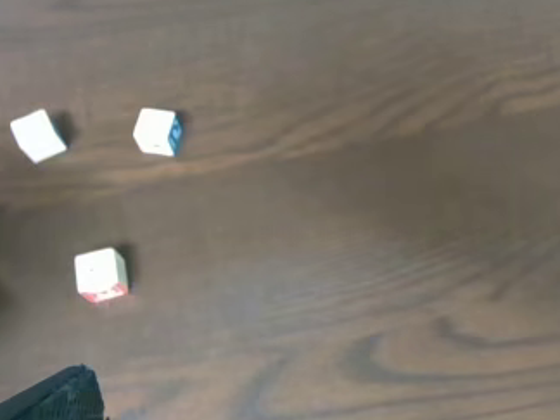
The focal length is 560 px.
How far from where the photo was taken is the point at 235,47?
1.957 ft

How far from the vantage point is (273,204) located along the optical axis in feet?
1.68

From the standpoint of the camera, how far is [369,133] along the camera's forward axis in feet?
1.77

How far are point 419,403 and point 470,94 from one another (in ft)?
1.01

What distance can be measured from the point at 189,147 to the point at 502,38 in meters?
0.35

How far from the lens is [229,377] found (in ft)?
1.48

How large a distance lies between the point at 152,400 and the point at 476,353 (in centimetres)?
25.6

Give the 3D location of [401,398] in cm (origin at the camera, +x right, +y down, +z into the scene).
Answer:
(9.6, 14.7, 43.1)

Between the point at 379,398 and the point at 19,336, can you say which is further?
the point at 19,336

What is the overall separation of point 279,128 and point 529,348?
30.2cm

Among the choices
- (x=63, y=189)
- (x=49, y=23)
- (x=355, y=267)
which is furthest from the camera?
(x=49, y=23)

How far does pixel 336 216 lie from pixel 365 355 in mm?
125

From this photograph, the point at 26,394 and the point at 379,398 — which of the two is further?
the point at 379,398

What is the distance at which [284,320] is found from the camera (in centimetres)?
46.6

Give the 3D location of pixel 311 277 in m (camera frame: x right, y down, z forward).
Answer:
(0.029, 0.057, 0.480)

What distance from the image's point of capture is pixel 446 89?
1.818 feet

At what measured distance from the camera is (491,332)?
0.45m

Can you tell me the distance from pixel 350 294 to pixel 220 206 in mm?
141

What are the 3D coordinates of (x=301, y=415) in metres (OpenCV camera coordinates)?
(0.018, 0.157, 0.433)

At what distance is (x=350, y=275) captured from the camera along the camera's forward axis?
18.80 inches

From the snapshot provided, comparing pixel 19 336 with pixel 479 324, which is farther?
pixel 19 336

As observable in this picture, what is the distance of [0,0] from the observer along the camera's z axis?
646 millimetres

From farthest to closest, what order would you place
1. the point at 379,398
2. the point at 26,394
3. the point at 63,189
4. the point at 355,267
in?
the point at 63,189, the point at 355,267, the point at 379,398, the point at 26,394
